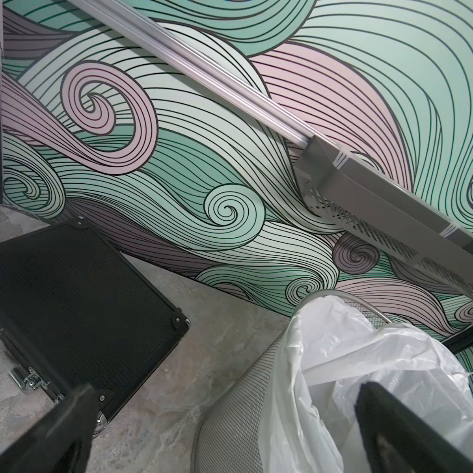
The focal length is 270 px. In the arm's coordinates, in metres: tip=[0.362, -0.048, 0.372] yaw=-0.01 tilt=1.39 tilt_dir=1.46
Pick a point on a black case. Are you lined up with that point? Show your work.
Black case: at (86, 324)
Going straight down, the gripper lands: below the image
Gap right in the image ≈ -0.074 m
Gap up in the image ≈ 0.192 m
Image right, in the arm's axes = (cos(yaw), sin(yaw)) = (cos(-0.01), sin(-0.01)) = (1.000, -0.010)
Image up, in the arm's axes = (-sin(yaw), cos(yaw)) = (0.010, 1.000)
Move = gap right · image right + gap up · image up = -0.074 · (1.000, -0.010) + 0.192 · (0.010, 1.000) = (-0.072, 0.193) m
Target = tip + move = (0.362, -0.048) + (-0.072, 0.193) = (0.290, 0.145) m
Distance to move = √((-0.072)² + 0.193²) = 0.206 m
Lined up (within 0.02 m)? 0.206 ≥ 0.02, so no
